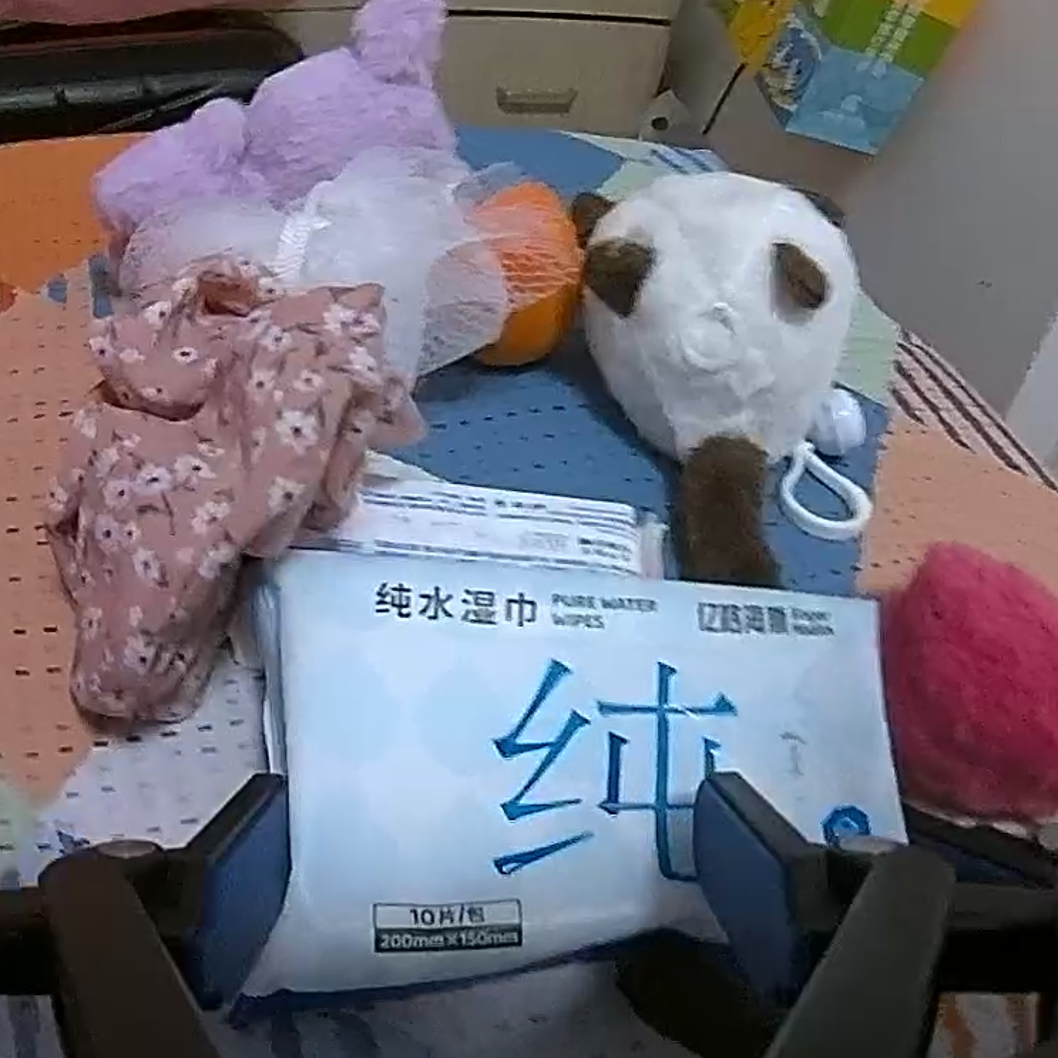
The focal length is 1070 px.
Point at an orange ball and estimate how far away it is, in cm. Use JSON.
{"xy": [536, 274], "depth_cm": 25.4}
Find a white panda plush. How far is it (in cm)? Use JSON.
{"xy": [721, 331], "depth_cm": 23.6}
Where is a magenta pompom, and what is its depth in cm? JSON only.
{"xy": [1006, 687], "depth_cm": 18.2}
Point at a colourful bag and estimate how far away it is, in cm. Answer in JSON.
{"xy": [849, 17], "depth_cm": 73.3}
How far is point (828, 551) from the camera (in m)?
0.26
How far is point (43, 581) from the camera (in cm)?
20.8
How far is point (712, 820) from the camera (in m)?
0.13
